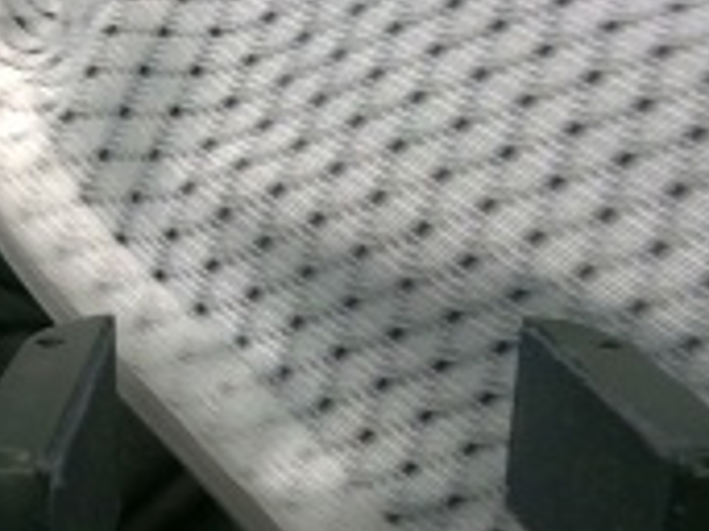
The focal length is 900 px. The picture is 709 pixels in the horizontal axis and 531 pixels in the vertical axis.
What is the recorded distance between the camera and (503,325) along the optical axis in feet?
0.36

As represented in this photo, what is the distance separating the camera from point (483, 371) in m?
0.11

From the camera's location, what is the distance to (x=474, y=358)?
11.0 centimetres

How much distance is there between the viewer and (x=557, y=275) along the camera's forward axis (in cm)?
11.0

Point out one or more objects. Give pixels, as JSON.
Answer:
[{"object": "mesh bag", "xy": [603, 147]}]
